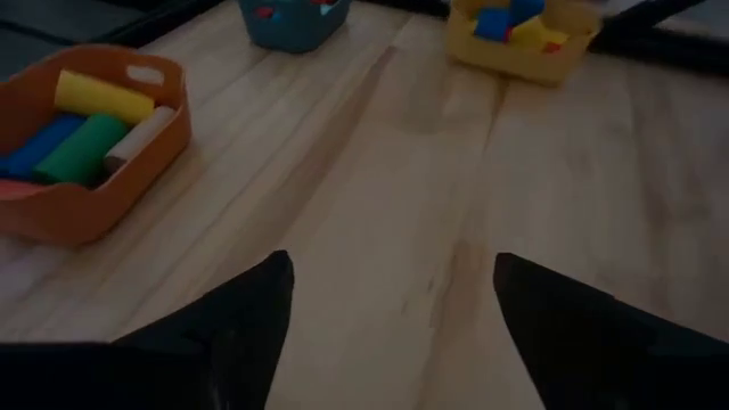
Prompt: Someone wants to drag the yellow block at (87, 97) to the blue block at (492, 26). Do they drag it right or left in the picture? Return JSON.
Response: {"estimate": "right"}

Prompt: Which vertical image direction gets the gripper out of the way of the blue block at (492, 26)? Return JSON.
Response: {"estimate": "down"}

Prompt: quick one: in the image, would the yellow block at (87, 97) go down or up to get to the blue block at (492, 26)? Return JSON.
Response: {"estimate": "up"}

